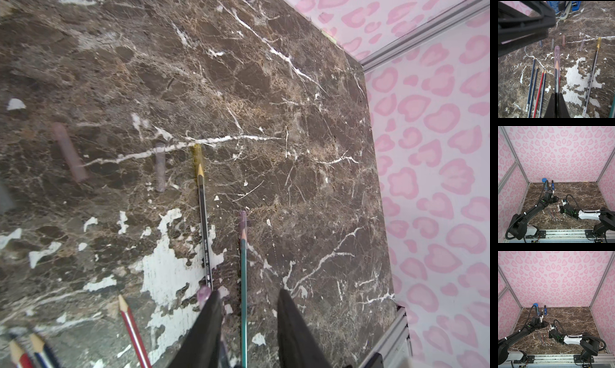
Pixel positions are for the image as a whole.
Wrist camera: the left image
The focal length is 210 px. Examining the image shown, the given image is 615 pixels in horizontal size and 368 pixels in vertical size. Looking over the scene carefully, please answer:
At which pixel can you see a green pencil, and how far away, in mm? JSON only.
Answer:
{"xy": [243, 280], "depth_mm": 266}

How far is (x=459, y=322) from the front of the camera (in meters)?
0.532

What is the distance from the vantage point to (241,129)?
0.994 feet

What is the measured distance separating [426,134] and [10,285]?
2.723 feet

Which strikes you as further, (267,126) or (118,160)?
(267,126)

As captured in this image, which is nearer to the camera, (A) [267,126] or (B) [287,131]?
(A) [267,126]

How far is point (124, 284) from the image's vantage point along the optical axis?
19.2 centimetres

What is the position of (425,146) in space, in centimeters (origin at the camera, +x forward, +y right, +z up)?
(57.8, 51.6, 10.1)

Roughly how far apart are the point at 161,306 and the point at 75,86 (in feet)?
0.693

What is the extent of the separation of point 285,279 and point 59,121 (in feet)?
1.062

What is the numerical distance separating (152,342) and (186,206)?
127 millimetres

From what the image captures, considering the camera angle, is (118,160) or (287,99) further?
(287,99)

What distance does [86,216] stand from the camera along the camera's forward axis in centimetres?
18.2

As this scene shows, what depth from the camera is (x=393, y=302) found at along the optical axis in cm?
57.1

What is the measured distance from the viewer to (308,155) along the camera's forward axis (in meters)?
0.401

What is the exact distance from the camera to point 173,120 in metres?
0.241

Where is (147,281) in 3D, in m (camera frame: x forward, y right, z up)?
(0.204, -0.096, -0.090)

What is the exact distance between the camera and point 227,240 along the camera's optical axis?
10.45 inches
